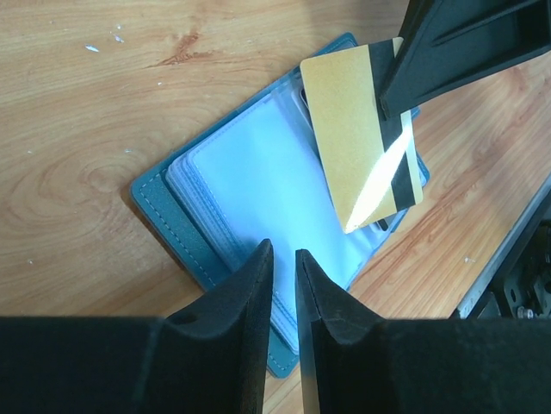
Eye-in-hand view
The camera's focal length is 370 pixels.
Relative to the camera, the surface at [52, 144] sits at a depth of 12.2 cm.
Measured from the camera, the surface at [355, 258] is 18.7 cm away.
The image puts the surface at [467, 118] at a depth of 29.3 cm.
